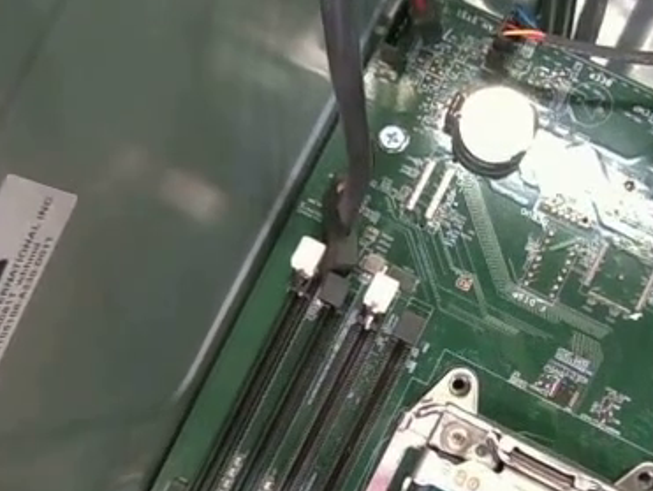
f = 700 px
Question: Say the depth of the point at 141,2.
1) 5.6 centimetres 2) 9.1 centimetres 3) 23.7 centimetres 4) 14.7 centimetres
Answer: 2

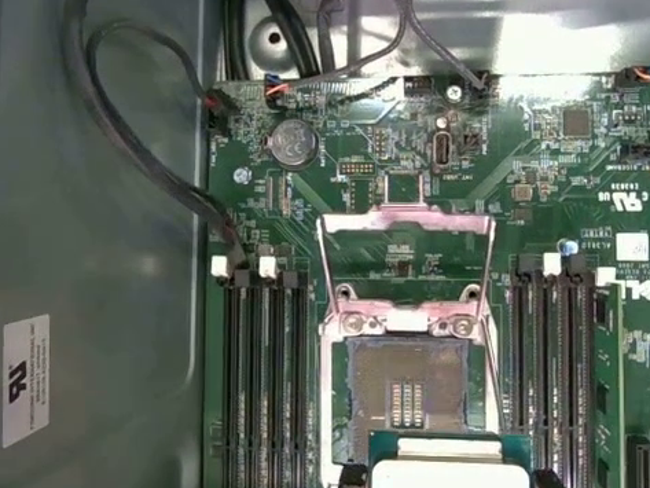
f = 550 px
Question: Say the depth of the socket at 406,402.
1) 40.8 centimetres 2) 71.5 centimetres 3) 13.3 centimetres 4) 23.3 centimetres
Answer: 4

